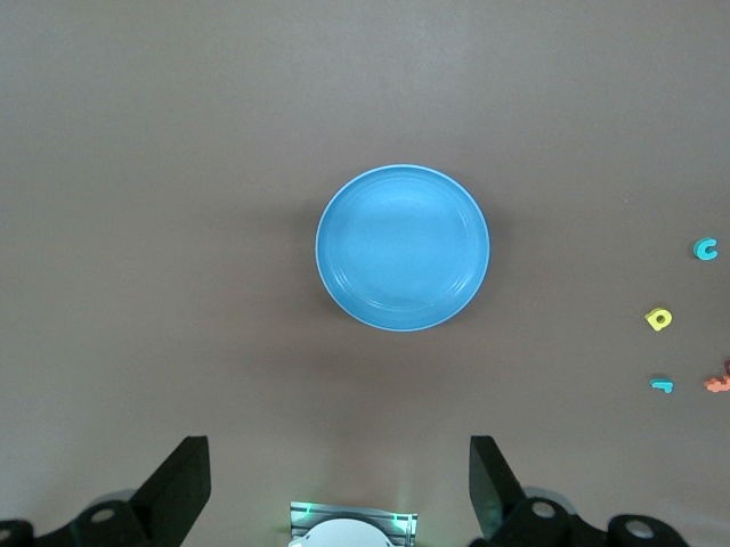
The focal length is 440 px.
Prompt: camera to the blue plate near (400,247) distance pls
Tell me briefly.
Response: Estimated at 52.2 cm.

Prompt: Which has the lower depth value, point (258,438) or point (529,263)? Tell me briefly.
Response: Point (529,263), it seems.

Prompt: What's the camera depth reading for point (314,362)? Tell me briefly.
Response: 58.8 cm from the camera.

Prompt: Compute the depth of point (225,213) in camera coordinates. Tell me briefly.
Response: Roughly 52.4 cm.

Prompt: Compute the depth of point (18,530) in camera coordinates. Tell me briefly.
Response: 9.7 cm from the camera.

Prompt: How much distance separates the camera from point (436,258)? Tell me briefly.
Response: Looks like 52.4 cm.

Prompt: Estimate the distance between the camera and point (293,353). Tell me briefly.
Response: 58.5 cm.

